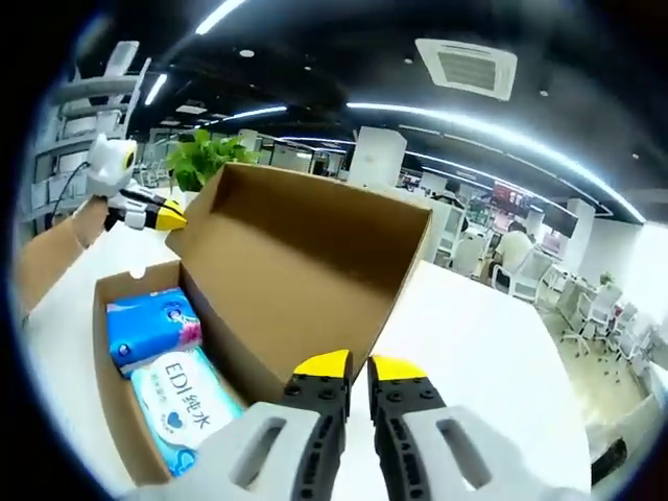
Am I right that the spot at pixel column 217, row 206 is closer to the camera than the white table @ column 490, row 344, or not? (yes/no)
Yes
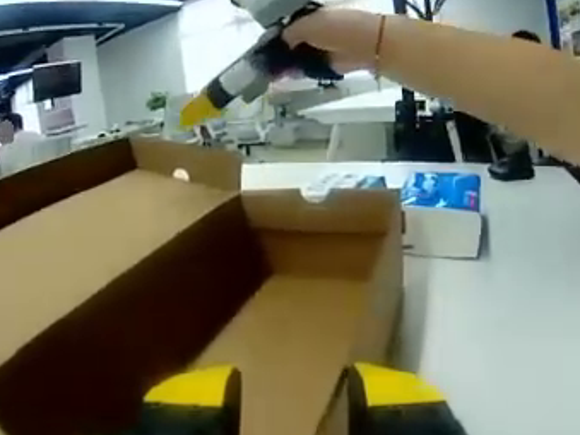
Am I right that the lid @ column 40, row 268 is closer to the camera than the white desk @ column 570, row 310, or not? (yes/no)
Yes
